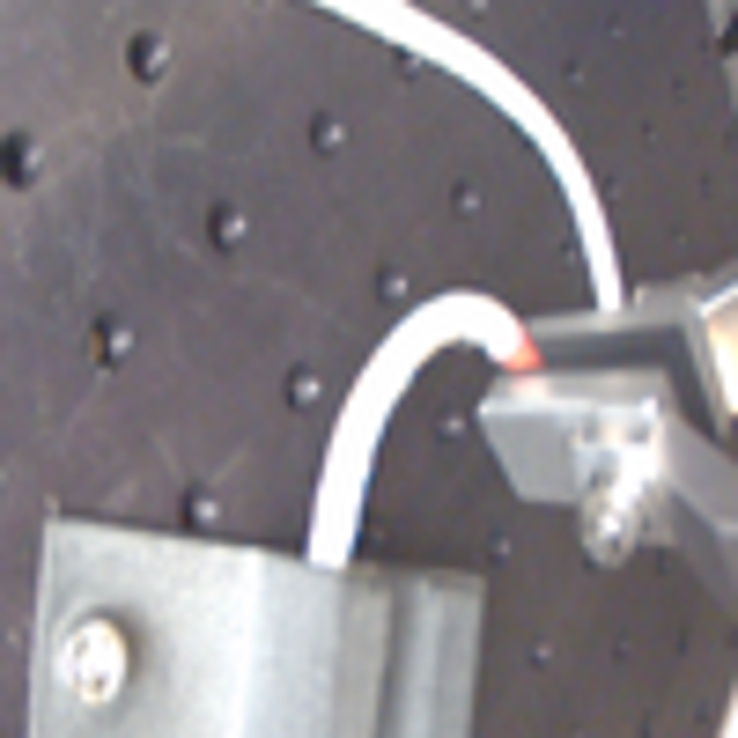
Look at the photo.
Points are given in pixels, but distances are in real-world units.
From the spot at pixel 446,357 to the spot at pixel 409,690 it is 2.0 inches.
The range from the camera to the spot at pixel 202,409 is 4.6 inches.
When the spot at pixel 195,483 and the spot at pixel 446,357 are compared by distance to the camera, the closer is the spot at pixel 195,483.
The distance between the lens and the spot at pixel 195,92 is 4.6 inches.
